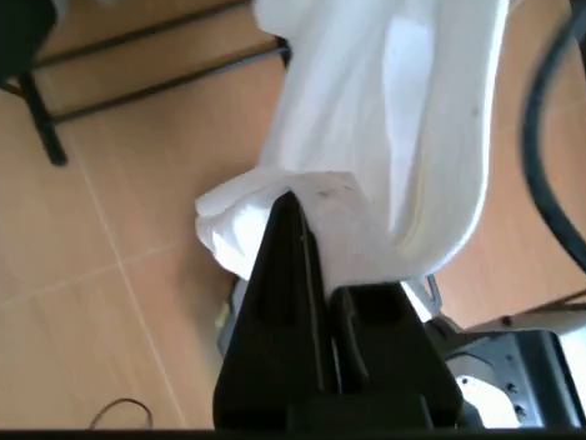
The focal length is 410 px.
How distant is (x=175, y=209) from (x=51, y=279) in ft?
1.36

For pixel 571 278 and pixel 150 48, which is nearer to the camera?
pixel 150 48

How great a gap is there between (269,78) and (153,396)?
1035 millimetres

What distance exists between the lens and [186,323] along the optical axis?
1231 mm

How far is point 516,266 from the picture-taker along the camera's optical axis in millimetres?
1409

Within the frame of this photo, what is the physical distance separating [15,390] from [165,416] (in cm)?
43.7

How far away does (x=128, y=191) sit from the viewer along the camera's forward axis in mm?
1222

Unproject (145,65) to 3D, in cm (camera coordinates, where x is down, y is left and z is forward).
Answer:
(-46.5, 44.5, 121.3)

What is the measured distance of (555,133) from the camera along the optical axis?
4.679 feet

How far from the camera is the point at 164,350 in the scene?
3.993 ft

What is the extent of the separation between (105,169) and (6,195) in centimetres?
29.2

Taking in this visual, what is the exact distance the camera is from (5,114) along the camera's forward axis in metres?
1.17

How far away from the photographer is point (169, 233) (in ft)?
4.05

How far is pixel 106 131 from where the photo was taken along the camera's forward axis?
3.982 ft

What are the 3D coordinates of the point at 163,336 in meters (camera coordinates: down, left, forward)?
(0.352, 0.393, 1.219)

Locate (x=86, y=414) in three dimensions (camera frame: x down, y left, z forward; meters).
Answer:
(0.573, 0.608, 1.178)

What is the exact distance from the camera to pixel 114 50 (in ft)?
3.92

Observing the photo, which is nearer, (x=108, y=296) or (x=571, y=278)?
(x=108, y=296)

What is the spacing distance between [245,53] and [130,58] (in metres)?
0.34

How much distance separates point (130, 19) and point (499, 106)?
121.2 centimetres

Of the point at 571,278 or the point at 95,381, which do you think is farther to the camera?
the point at 571,278
